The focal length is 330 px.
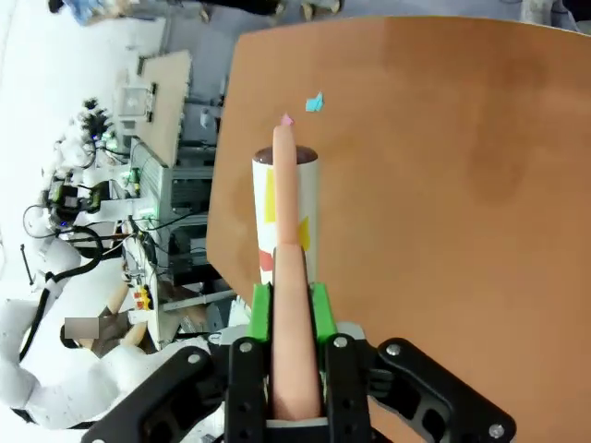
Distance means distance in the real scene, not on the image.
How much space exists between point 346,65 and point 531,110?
283mm

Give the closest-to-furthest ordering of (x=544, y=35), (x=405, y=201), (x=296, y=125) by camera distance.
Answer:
(x=544, y=35), (x=405, y=201), (x=296, y=125)

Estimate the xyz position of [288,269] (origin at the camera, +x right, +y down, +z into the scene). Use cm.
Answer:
(-0.3, 1.9, 14.9)

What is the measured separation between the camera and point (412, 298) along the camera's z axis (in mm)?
394

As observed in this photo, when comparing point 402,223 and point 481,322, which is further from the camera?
point 402,223

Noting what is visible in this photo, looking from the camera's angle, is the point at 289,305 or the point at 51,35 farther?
the point at 51,35

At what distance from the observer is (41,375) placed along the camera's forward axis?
262.2cm

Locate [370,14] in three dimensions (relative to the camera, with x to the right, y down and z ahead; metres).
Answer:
(0.359, -1.025, 1.352)

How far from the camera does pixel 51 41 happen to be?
3.42m

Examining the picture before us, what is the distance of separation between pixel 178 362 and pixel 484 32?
0.41 meters

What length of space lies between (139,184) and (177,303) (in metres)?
0.83

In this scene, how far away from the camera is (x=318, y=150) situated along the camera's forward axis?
0.52 m

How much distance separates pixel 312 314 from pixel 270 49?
62.7cm

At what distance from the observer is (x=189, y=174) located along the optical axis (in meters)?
1.74

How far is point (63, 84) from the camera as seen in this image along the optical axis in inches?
151.78

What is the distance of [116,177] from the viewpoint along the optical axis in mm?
2270

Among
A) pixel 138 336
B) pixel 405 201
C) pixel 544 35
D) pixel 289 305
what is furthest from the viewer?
pixel 138 336

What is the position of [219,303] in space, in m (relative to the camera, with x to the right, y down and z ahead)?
(-0.514, 0.505, 2.168)

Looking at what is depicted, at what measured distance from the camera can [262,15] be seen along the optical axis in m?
2.02

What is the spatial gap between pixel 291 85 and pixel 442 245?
0.39 m

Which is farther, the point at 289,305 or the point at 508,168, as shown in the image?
the point at 508,168

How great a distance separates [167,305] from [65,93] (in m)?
4.20

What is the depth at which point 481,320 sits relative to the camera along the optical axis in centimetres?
32.0
